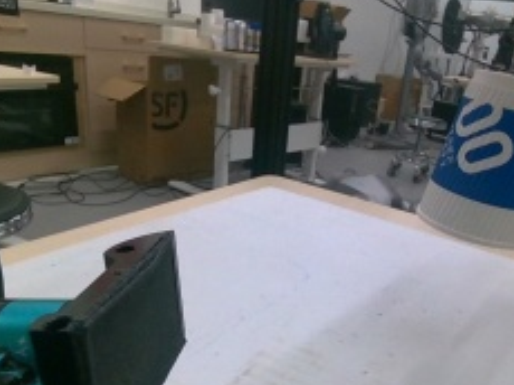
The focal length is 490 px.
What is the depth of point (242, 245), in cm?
50.2
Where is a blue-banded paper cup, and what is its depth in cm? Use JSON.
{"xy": [486, 195], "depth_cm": 27.4}
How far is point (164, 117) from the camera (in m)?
2.433
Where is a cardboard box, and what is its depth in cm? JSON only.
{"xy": [166, 106], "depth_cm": 241.7}
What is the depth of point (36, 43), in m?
2.278
